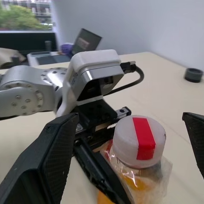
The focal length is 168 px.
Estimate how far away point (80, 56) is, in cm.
14.8
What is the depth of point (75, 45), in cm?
125.3
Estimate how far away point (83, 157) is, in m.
0.150
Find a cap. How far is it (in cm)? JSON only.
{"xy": [139, 137], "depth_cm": 11.3}
